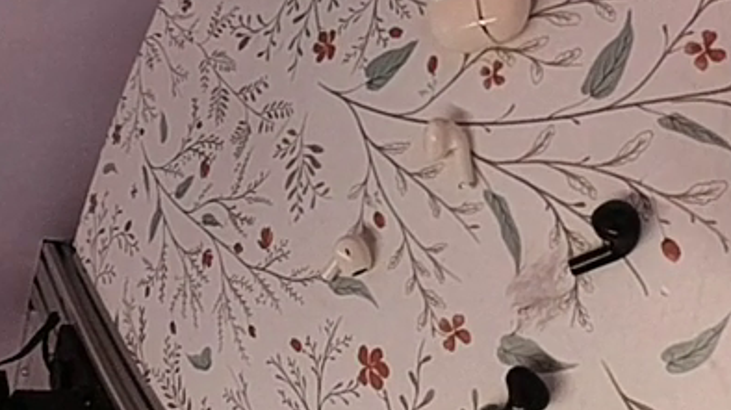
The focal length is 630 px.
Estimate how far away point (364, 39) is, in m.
0.304
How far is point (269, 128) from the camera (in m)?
0.334
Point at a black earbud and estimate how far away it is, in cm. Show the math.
Location: (616, 223)
Edge pixels: (595, 268), (627, 203)
Apparent size = √((627 − 595)² + (268 − 203)²) = 72 px
Real size ≈ 2.5 cm
Depth = focal length × real size / apparent size = 630 × 2.5 / 72 = 21.9 cm
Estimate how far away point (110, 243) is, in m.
0.432
